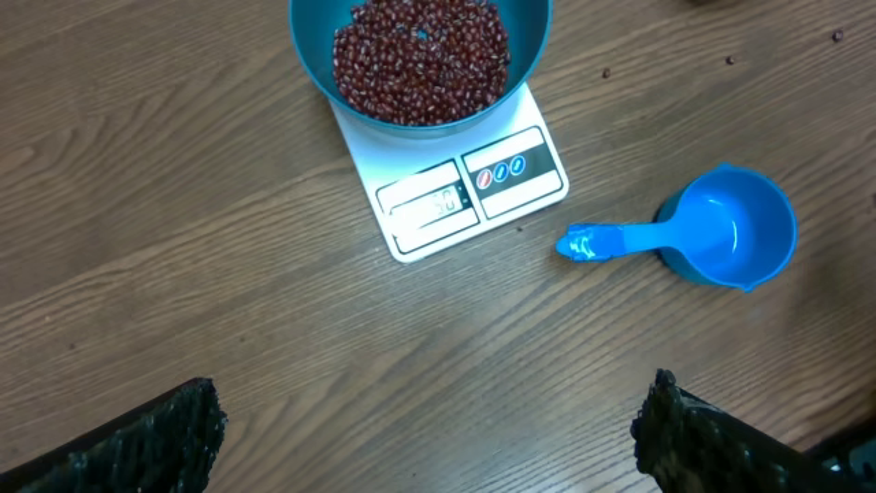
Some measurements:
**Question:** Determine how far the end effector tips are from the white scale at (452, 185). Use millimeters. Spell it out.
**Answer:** two hundred seventy-one millimetres

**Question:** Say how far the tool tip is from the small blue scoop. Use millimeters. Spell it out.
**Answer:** three hundred sixty-one millimetres

